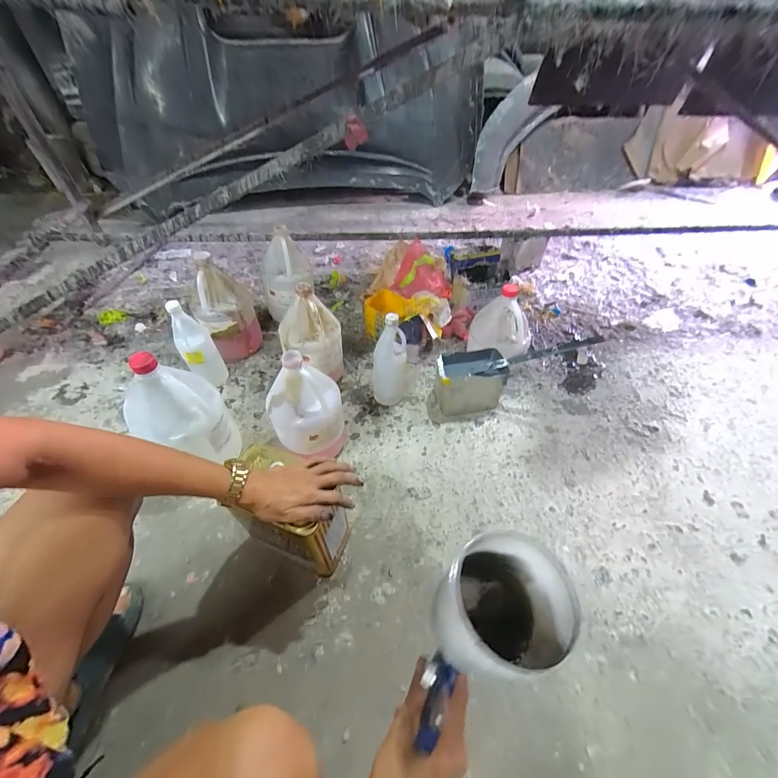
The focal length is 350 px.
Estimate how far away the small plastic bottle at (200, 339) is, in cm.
87.8
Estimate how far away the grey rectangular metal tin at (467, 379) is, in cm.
91.1
